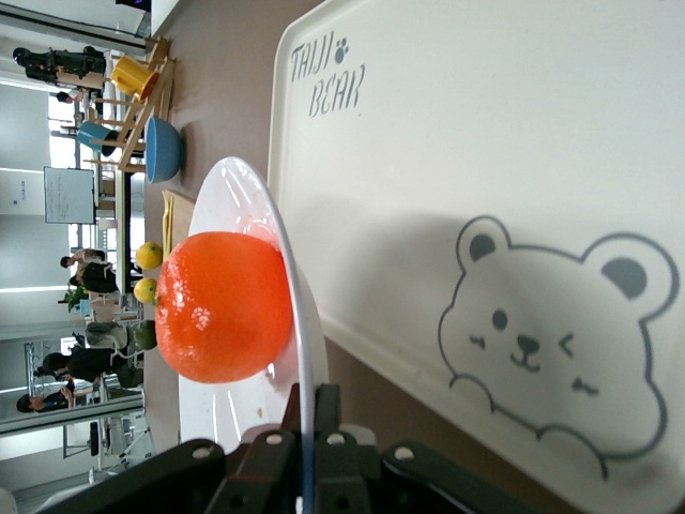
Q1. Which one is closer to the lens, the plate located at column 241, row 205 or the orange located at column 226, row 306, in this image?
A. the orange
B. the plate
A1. A.

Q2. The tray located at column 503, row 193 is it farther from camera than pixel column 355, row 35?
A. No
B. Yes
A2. A.

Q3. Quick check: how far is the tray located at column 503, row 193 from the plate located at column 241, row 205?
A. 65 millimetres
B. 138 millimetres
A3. B.

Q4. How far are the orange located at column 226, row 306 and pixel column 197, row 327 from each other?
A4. 15 millimetres

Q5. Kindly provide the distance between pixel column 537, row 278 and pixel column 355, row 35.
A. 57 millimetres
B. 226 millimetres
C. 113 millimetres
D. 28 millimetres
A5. B.

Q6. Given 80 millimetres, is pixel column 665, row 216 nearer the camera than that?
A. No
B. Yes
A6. A.

